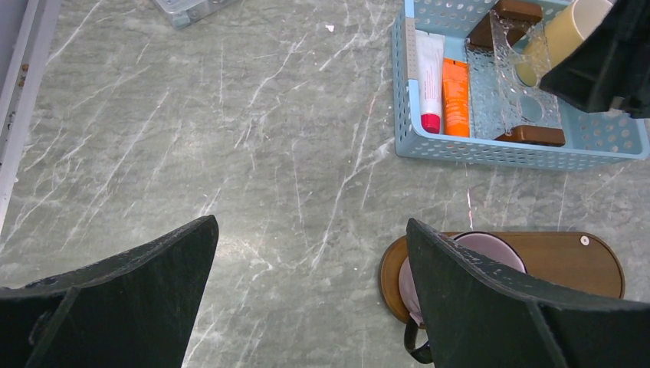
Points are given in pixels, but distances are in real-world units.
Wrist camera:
dist point (501, 202) to point (357, 160):
197 millimetres
distance from camera to point (320, 60):
430 millimetres
viewer distance to point (628, 106):
240 millimetres
